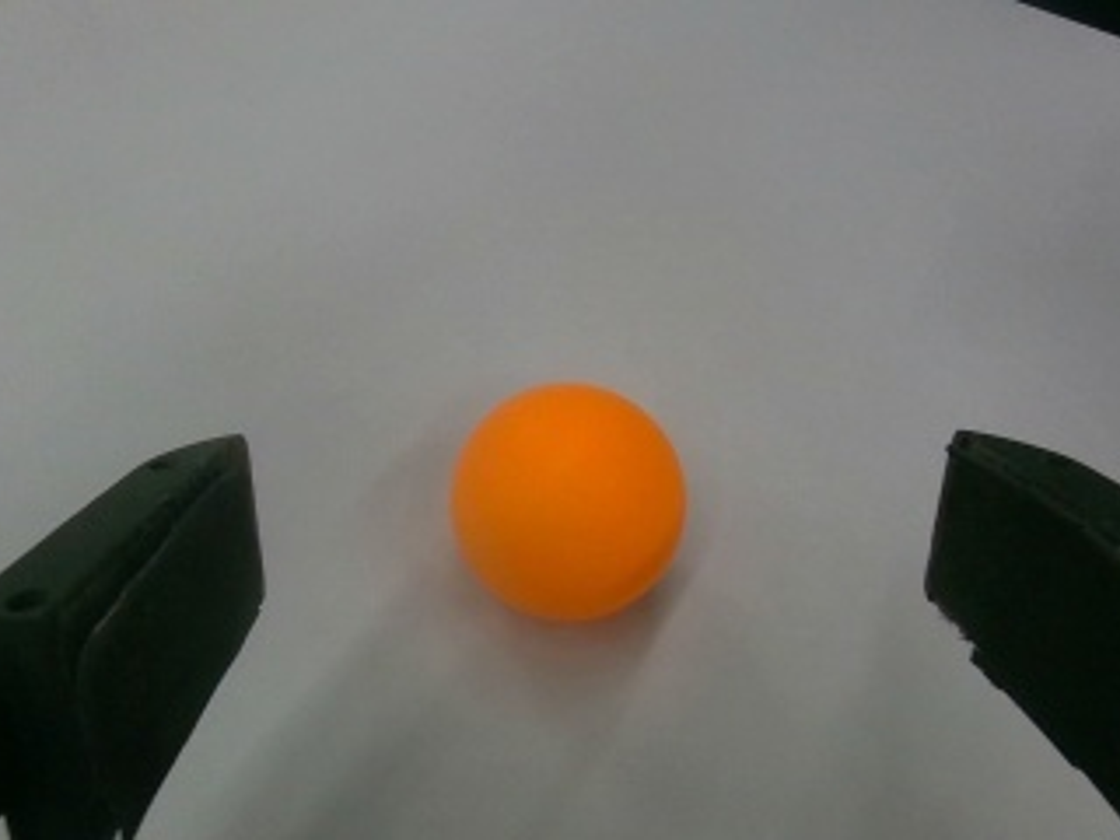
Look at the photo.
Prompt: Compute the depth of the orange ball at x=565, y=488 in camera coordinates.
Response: Approx. 11.4 cm

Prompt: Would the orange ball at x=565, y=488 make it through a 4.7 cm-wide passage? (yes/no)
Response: Yes

